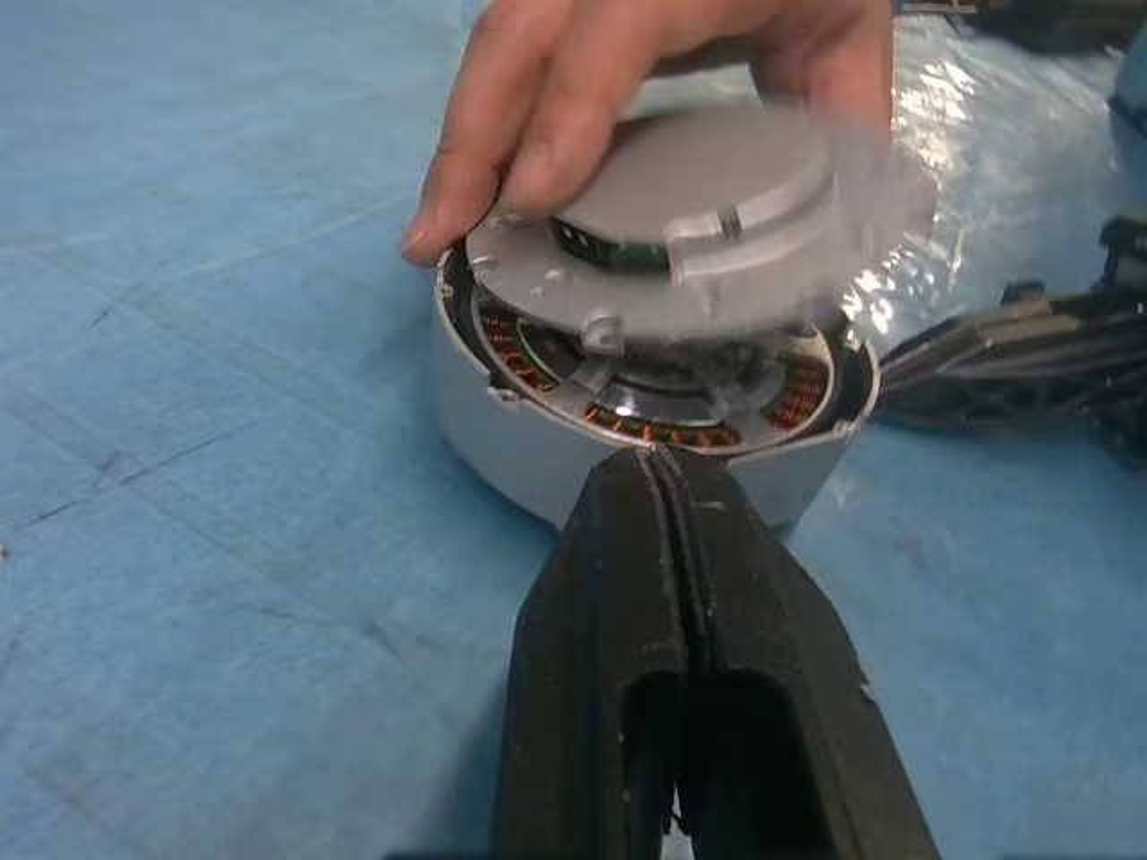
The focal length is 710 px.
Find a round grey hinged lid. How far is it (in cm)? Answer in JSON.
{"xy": [771, 201], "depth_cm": 12.3}
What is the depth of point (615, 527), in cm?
7.3
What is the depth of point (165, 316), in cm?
16.9
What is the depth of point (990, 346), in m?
0.174
